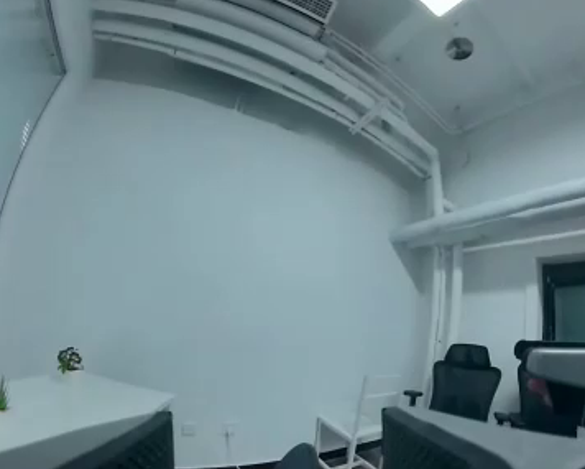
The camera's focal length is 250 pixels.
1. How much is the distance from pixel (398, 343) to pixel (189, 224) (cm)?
Just about 209.4 cm.
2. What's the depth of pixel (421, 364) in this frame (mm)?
I'd estimate 2066 mm.
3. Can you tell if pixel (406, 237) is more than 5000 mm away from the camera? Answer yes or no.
No
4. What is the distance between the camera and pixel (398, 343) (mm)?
2124 mm from the camera.
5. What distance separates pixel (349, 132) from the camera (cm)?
The depth is 246.9 cm.
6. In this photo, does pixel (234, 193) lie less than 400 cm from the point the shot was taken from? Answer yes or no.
Yes
